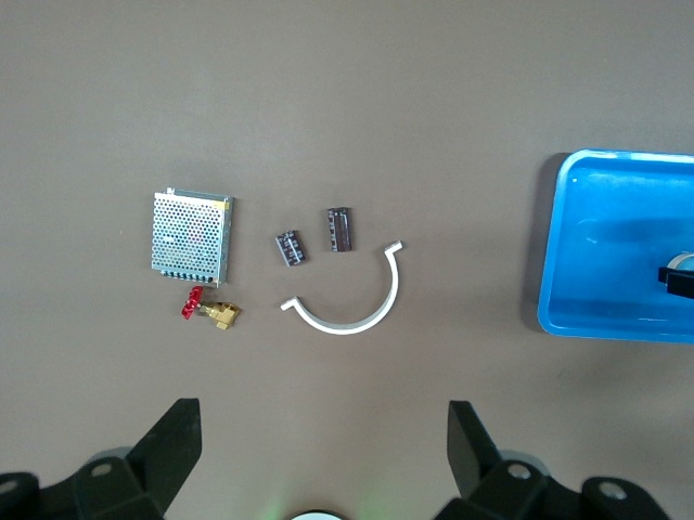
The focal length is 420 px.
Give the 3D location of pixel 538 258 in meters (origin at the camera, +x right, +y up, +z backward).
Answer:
(0.277, 0.009, -0.617)

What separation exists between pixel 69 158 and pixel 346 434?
0.595 m

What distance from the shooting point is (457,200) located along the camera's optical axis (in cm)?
60.4

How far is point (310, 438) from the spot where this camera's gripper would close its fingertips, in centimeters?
56.7

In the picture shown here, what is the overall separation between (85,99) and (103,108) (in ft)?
0.093

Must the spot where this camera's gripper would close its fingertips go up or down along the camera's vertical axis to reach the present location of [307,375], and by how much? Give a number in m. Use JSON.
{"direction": "down", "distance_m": 0.112}

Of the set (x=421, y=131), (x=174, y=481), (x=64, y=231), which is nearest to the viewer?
(x=174, y=481)

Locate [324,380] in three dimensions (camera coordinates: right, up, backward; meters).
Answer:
(-0.041, -0.183, -0.663)

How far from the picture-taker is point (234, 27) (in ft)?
1.862

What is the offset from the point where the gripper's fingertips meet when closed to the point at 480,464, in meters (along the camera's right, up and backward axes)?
(0.046, 0.008, 0.050)

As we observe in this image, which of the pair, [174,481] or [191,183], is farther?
[191,183]

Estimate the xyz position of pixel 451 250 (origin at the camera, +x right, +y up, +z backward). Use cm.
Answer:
(14.9, 2.0, -61.8)

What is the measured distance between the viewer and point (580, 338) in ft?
2.097

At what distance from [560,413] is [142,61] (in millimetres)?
815

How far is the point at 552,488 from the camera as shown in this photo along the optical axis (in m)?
0.103

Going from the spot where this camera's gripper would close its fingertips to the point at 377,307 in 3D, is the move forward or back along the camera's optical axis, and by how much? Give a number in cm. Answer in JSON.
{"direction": "forward", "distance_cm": 47.3}

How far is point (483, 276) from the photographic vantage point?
0.624m

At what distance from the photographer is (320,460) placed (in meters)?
0.691

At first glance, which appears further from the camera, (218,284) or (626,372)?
(626,372)

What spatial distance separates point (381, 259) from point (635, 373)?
43.7 cm

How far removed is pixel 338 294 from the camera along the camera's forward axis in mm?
636

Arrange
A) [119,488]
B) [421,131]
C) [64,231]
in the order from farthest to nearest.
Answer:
1. [64,231]
2. [421,131]
3. [119,488]

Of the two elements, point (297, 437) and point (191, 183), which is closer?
point (191, 183)

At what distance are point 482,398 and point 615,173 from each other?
386mm

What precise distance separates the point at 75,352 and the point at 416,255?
0.561 metres

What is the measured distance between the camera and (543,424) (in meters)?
0.668

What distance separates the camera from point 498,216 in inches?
23.89
